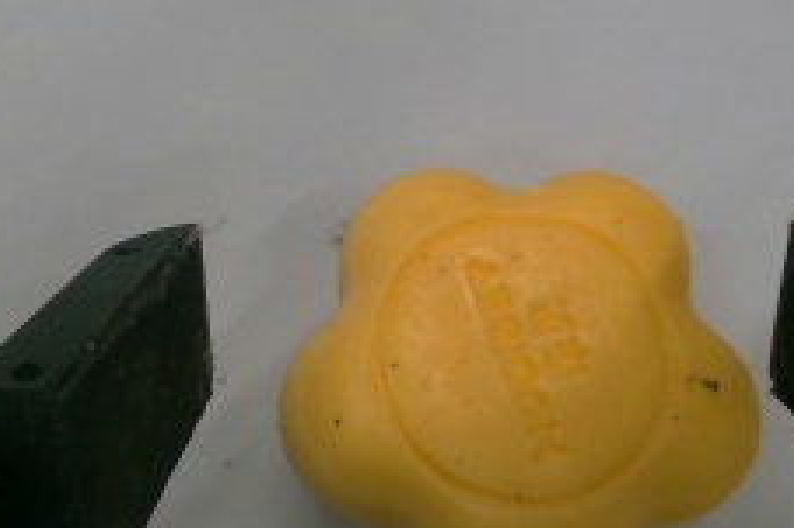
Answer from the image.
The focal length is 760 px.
Grasp planning: width of the yellow flower-shaped soap bar seen at 522,400?
0.059 m.
